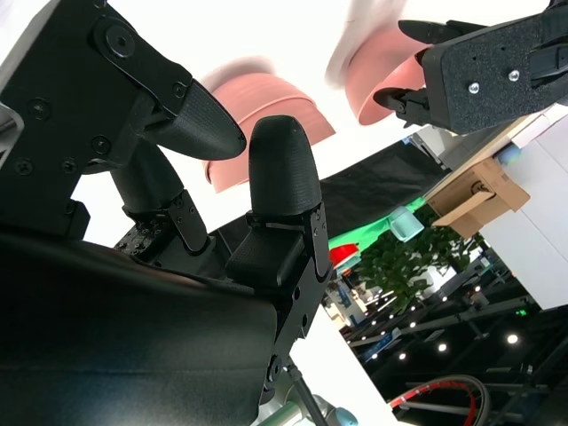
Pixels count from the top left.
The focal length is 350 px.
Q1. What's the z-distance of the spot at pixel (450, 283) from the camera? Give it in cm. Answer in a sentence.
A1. The estimated depth of the spot at pixel (450, 283) from the camera is 436.3 cm.

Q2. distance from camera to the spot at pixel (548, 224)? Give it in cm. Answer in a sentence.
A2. The spot at pixel (548, 224) appears at a camera distance of 207.2 cm.

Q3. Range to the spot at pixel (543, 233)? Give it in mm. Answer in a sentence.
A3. The z-distance from the camera to the spot at pixel (543, 233) is 2114 mm.

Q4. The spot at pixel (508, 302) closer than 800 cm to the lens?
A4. Yes

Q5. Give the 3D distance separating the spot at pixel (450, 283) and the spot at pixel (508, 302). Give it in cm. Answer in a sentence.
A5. The distance from the spot at pixel (450, 283) to the spot at pixel (508, 302) is 65.5 cm.

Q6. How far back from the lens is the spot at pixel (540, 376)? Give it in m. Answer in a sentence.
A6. The distance between the lens and the spot at pixel (540, 376) is 3.094 m.

